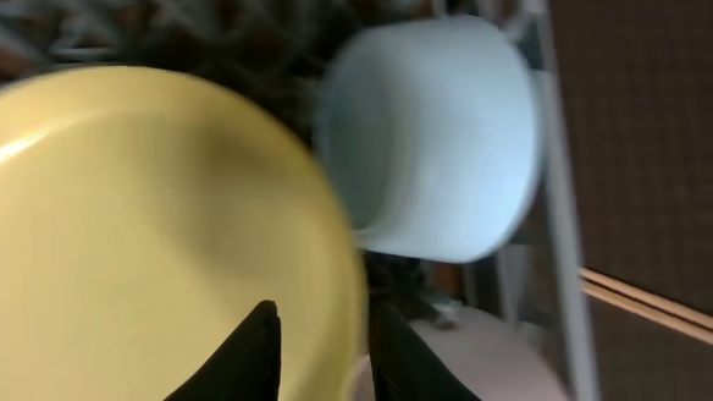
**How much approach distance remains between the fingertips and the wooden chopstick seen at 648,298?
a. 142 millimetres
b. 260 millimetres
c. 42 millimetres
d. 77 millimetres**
a

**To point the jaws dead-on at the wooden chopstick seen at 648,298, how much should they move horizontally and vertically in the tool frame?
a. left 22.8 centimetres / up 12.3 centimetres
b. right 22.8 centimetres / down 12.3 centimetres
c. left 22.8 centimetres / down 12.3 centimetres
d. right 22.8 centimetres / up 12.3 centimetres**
b

